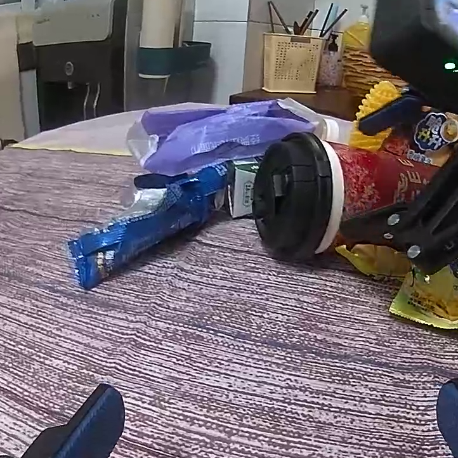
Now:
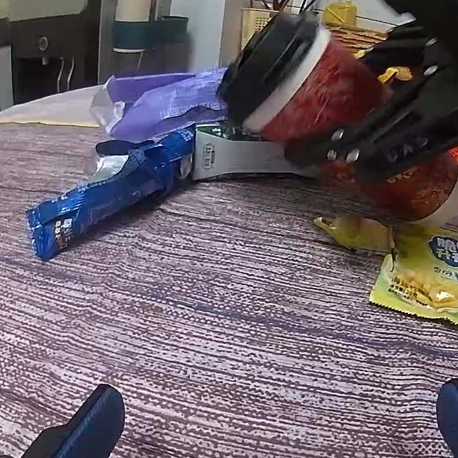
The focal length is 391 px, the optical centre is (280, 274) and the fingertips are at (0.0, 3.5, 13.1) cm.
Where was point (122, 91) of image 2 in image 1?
[156, 125]
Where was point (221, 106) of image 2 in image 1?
[252, 143]
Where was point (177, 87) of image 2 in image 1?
[207, 123]
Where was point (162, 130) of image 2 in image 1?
[195, 165]
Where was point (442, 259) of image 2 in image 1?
out of view
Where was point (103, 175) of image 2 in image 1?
[141, 207]
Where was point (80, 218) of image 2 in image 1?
[121, 250]
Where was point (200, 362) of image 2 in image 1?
[241, 387]
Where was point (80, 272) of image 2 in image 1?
[123, 301]
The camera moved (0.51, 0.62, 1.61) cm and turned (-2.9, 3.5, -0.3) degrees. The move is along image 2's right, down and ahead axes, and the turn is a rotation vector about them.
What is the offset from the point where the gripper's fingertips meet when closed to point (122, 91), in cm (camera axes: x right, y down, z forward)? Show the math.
Match in image 1: (156, 125)
Lens distortion: too large to triangulate
Estimated depth ≈ 27.5 cm
Right of the camera ≈ -12.9 cm
Down from the camera ≈ -14.9 cm
From the fingertips = (right, down, depth) - fingertips = (-12.9, -14.9, 27.5) - (0.0, 3.5, 13.1) = (-12.9, -18.4, 14.4) cm
Between the fingers? no
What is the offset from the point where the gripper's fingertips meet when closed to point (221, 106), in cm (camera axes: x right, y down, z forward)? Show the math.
Match in image 1: (252, 143)
Lens distortion: too large to triangulate
Estimated depth ≈ 28.1 cm
Right of the camera ≈ -4.6 cm
Down from the camera ≈ -13.0 cm
From the fingertips = (right, down, depth) - fingertips = (-4.6, -13.0, 28.1) - (0.0, 3.5, 13.1) = (-4.6, -16.5, 15.0) cm
Between the fingers? no
